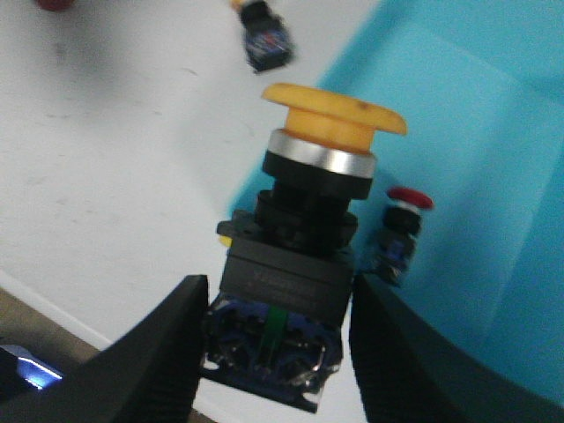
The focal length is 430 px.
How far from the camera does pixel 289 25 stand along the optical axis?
1.403 ft

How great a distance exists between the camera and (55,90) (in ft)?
1.227

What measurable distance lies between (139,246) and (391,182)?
0.224 meters

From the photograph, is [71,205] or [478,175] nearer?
[71,205]

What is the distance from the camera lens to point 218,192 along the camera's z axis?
37.1 centimetres

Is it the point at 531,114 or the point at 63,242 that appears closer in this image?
the point at 63,242

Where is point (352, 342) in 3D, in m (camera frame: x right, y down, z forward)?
(0.013, 0.026, 0.080)

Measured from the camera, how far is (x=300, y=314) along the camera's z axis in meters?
0.104

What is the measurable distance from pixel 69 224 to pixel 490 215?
0.361 metres

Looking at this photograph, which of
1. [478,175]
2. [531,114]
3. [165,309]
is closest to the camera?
[165,309]

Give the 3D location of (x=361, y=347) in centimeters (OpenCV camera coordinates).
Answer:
(1.5, 2.6, 7.9)

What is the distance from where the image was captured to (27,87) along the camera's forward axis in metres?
0.371

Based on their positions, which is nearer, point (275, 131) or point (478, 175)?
point (275, 131)

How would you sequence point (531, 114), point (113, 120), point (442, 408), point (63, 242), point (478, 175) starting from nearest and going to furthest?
point (442, 408) → point (63, 242) → point (113, 120) → point (478, 175) → point (531, 114)

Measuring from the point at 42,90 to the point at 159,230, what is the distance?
157 millimetres

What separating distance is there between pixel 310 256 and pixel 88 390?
0.055 m

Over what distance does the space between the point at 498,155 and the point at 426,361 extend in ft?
1.291

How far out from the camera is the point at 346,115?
0.103 meters

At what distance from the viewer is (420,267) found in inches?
14.73

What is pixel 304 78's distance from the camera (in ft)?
1.354

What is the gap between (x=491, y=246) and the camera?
0.386 meters

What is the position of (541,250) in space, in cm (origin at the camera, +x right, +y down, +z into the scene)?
(21.4, 4.0, 35.8)
